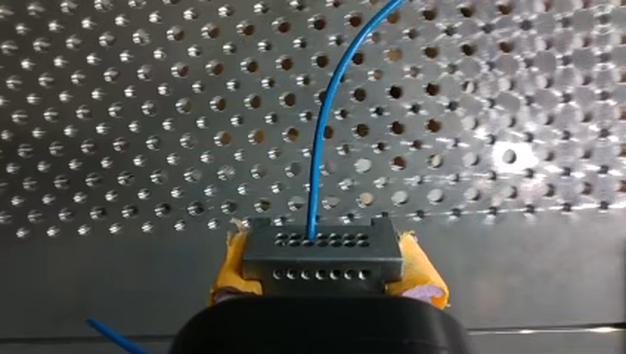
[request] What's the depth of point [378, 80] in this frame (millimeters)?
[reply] About 246 mm.
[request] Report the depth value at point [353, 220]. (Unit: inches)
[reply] Looks like 10.1 in.
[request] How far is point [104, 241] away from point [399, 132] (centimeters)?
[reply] Around 18.7 cm, point to point.
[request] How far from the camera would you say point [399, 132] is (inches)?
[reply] Around 9.9 in.
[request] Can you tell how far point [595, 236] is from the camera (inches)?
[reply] 9.7 in from the camera.
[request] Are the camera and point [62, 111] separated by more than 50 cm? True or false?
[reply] false
